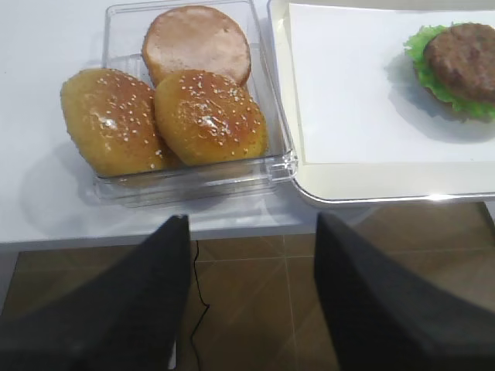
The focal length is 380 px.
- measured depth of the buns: 25.2cm
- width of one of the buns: 7.2cm
